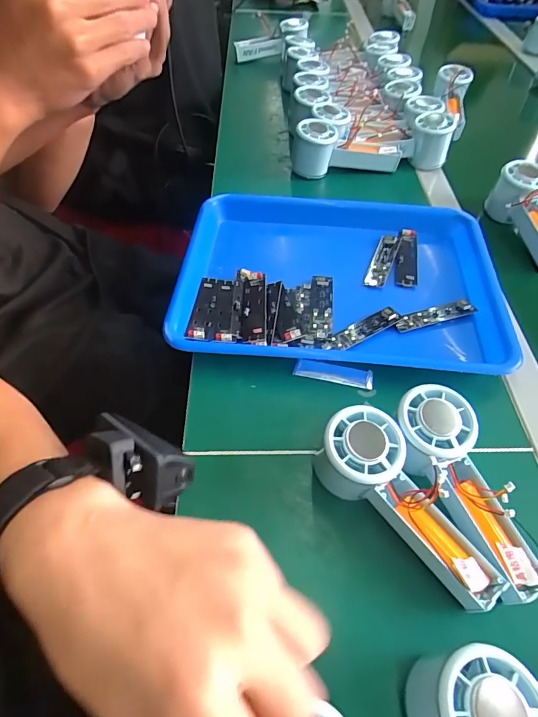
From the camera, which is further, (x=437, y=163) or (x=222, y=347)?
(x=437, y=163)

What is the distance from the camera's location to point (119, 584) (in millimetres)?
167

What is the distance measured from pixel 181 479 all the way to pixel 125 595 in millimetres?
85

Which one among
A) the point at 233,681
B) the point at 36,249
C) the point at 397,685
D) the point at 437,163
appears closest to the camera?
the point at 233,681

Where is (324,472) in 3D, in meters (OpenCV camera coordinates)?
(0.044, 0.090, 0.337)

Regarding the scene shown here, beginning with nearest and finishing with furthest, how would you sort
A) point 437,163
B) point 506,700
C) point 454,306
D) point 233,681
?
point 233,681
point 506,700
point 454,306
point 437,163

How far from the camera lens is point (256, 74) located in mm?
847

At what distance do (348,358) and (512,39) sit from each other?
1.04m

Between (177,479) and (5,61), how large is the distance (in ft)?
1.12

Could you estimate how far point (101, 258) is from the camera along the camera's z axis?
615 mm

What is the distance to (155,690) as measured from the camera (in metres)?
0.14

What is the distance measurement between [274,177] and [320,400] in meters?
0.39

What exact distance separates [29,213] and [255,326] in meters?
0.40

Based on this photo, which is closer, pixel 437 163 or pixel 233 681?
pixel 233 681

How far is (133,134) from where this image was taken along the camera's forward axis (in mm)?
673

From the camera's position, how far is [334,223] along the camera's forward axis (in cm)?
54.5

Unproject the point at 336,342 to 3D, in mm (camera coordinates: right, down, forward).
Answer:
(67, -16, 425)

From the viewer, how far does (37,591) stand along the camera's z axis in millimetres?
171

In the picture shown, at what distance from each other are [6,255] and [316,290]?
1.168 ft

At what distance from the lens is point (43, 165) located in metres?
0.65

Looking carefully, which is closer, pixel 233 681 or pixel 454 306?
pixel 233 681

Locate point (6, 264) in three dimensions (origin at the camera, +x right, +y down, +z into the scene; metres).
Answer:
(-0.298, -0.106, 0.486)

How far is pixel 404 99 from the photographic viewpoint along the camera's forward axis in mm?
630
